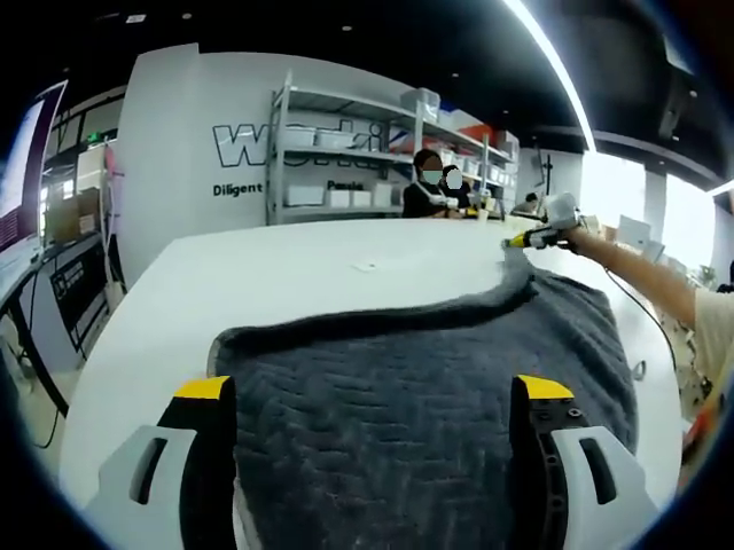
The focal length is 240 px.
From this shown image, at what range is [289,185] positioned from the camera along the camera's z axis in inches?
94.22

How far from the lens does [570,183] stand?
13.113ft

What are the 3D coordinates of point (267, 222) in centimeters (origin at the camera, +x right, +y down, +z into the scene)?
(-110.1, -55.4, 238.9)

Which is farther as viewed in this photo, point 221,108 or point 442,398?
point 221,108

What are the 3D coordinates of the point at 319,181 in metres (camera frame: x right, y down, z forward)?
(-0.589, -1.064, 2.590)

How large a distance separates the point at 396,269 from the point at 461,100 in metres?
4.19

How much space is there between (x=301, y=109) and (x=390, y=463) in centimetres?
291.5

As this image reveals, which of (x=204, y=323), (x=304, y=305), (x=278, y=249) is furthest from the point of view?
(x=278, y=249)

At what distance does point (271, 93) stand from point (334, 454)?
114.53 inches

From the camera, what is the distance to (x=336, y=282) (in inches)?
15.26

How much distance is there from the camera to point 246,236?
704 mm

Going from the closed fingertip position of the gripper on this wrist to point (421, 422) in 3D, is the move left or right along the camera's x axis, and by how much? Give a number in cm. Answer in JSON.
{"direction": "right", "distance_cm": 3.8}

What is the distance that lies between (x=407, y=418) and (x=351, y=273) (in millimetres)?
306

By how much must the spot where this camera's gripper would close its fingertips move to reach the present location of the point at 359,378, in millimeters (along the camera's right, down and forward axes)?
(-7, 35, 64)

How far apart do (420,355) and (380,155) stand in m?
2.41

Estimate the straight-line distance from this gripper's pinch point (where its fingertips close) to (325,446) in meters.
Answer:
0.07

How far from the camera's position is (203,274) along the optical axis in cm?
38.5

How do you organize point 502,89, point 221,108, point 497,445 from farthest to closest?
point 502,89
point 221,108
point 497,445

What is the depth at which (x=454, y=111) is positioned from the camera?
11.167ft

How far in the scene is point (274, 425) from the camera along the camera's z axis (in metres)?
0.14

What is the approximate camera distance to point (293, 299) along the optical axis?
1.059ft

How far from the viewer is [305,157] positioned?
2.40 metres

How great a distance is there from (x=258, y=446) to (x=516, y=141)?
19.839 ft

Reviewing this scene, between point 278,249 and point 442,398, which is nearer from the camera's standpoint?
point 442,398

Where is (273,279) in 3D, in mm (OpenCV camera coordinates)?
(-164, 7, 385)

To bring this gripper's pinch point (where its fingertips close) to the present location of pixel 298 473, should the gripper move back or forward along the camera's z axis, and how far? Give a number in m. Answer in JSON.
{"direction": "back", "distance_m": 0.024}
